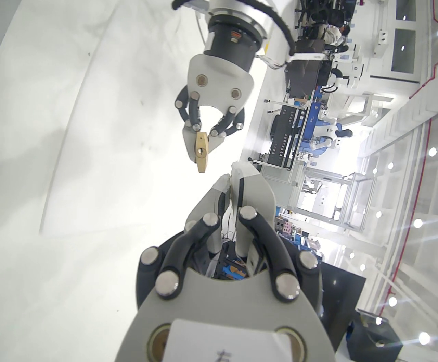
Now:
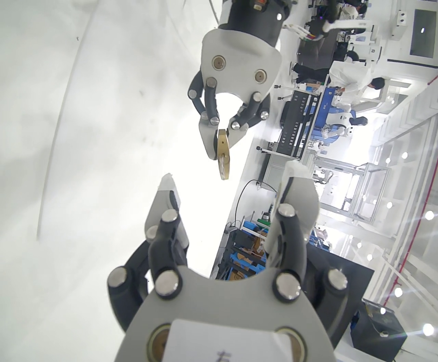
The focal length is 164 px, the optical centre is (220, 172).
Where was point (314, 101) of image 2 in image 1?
[301, 115]
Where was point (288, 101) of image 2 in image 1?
[277, 114]
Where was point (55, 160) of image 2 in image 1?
[63, 158]
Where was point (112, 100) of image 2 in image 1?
[115, 109]
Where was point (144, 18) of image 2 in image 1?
[144, 40]
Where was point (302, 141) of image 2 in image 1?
[292, 152]
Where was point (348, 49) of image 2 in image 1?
[332, 67]
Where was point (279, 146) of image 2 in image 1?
[270, 157]
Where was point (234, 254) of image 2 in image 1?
[227, 267]
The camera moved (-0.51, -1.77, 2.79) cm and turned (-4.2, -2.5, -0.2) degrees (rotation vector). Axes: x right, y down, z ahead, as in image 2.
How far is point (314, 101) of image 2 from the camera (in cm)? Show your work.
Match in image 1: (301, 115)
Lens distortion: small
With the camera's turn undone = (301, 115) rotated by (4.2, 2.5, 0.2) degrees = (313, 100)
Parallax in x = 313 − 314 = -1 px, too small to triangulate
Estimated depth ≈ 258.0 cm
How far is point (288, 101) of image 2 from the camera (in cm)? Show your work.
Match in image 1: (277, 114)
Lens distortion: small
With the camera's turn undone = (277, 114) rotated by (4.2, 2.5, 0.2) degrees = (287, 99)
Parallax in y = 99 − 101 = -2 px, too small to triangulate
Estimated depth ≈ 353.7 cm
